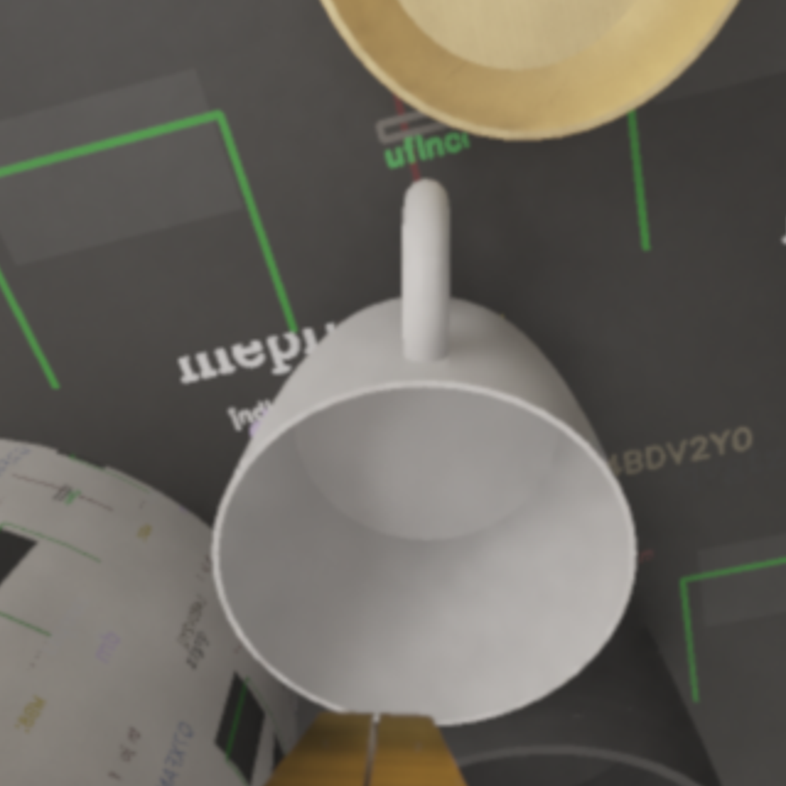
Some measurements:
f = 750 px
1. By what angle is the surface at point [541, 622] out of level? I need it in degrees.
88
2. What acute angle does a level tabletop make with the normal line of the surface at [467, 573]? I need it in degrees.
6
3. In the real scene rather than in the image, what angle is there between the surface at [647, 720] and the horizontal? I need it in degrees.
88
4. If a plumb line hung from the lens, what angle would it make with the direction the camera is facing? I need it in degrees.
23
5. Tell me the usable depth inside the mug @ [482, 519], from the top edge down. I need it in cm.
8
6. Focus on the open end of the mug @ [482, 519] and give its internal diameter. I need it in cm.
10
